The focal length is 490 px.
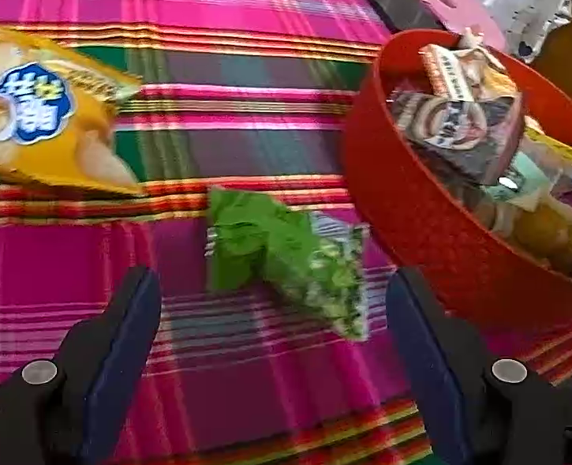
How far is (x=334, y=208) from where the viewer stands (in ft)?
0.85

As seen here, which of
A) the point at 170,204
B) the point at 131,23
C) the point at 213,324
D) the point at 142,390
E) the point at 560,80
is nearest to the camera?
the point at 142,390

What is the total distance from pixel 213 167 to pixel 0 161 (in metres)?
0.11

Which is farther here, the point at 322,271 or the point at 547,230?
the point at 547,230

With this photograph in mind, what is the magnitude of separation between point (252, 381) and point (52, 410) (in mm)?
123

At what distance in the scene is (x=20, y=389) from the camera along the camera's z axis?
0.07 m

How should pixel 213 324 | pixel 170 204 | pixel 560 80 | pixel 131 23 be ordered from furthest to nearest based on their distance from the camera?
pixel 560 80
pixel 131 23
pixel 170 204
pixel 213 324

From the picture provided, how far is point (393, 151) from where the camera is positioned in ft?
0.74

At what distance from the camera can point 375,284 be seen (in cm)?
23.7

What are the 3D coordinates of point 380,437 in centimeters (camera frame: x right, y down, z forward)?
(4.0, 8.8, 19.0)

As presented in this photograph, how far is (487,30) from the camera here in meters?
0.66

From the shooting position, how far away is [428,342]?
93mm

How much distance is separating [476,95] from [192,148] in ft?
0.57

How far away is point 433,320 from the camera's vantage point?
0.321 ft

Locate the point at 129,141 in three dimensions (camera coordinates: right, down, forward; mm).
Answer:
(-82, -46, 241)

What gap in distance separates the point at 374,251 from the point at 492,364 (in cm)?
16.8

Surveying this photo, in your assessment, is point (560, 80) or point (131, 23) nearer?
point (131, 23)

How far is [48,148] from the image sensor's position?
0.18m

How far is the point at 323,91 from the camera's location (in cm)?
32.2

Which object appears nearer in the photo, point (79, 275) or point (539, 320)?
point (79, 275)

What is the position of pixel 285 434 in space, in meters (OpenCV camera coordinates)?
(0.000, 0.080, 0.180)

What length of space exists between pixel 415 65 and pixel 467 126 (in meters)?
0.09

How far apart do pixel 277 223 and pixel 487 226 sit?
0.345 feet
